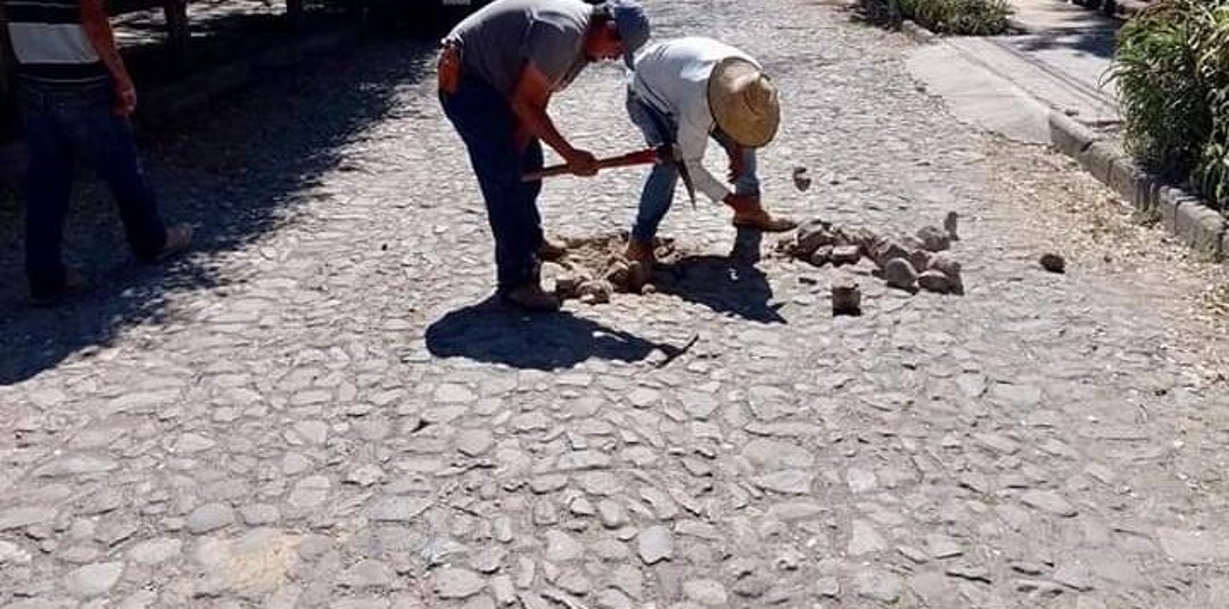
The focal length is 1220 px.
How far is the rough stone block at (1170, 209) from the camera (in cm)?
704.1
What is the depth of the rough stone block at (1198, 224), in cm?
663.7
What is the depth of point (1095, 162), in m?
8.23
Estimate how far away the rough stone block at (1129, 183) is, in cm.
764.6
